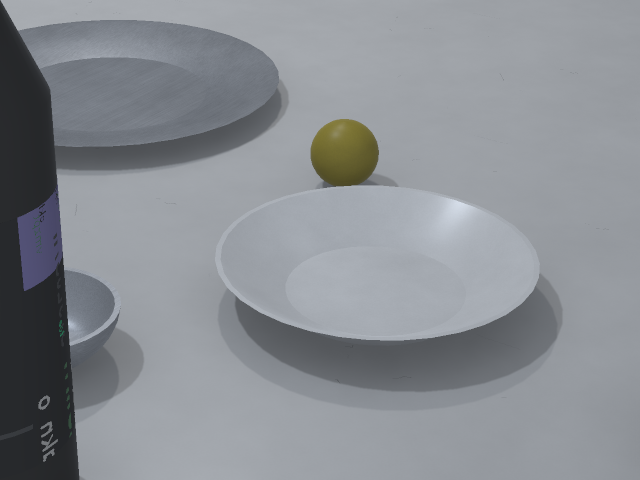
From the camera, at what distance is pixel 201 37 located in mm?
1083

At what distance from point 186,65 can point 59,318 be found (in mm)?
530

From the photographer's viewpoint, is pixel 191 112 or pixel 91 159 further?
pixel 191 112

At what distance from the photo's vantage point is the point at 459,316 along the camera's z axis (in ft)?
2.41

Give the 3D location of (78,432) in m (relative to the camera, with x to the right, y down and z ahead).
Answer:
(-0.111, 0.089, 0.647)

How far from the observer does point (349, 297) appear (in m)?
0.75

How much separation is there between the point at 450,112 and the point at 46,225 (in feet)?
1.70

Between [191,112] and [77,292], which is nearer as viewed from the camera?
[77,292]

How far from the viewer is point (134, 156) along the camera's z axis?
91.9 cm

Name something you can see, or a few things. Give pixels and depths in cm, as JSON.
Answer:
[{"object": "ball", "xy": [344, 153], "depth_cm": 85.6}]

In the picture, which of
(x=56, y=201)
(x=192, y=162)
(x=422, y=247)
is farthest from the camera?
(x=192, y=162)

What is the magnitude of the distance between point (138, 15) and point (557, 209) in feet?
1.50

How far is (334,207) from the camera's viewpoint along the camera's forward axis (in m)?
0.82

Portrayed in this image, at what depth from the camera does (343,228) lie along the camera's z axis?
81.2 cm

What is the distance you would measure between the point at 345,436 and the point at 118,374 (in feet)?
0.40

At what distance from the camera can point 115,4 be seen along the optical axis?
1193 millimetres

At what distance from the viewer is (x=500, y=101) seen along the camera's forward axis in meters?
1.02

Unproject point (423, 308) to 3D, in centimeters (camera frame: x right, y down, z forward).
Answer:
(5.5, 3.6, 74.4)
